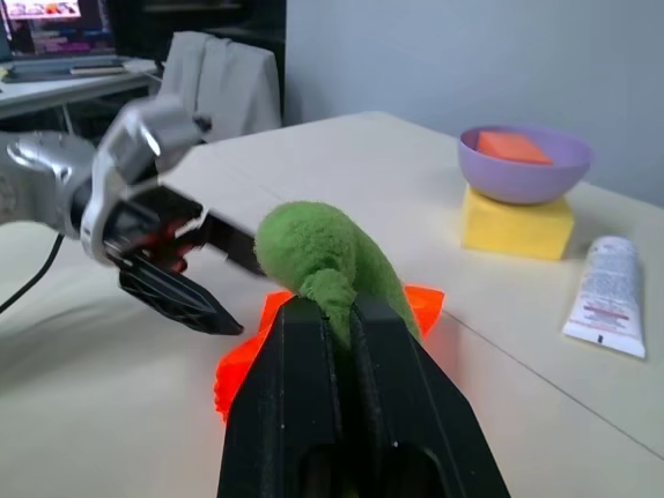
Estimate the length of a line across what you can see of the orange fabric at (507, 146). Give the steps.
Physical size ≈ 6.6 cm
Edge pixels: (478, 142), (542, 151)
Apparent size = √((542 - 478)² + (151 - 142)²) = 65 px
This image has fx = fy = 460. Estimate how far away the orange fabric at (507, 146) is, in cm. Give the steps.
Distance from the camera = focal length × physical size / apparent size = 460 × 6.6 / 65 = 46.7 cm
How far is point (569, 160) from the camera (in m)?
0.472
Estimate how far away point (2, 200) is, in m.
0.291
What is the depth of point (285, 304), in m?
0.089
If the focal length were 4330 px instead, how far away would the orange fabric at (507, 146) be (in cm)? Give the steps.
Distance from the camera = focal length × physical size / apparent size = 4330 × 6.6 / 65 = 439.7 cm
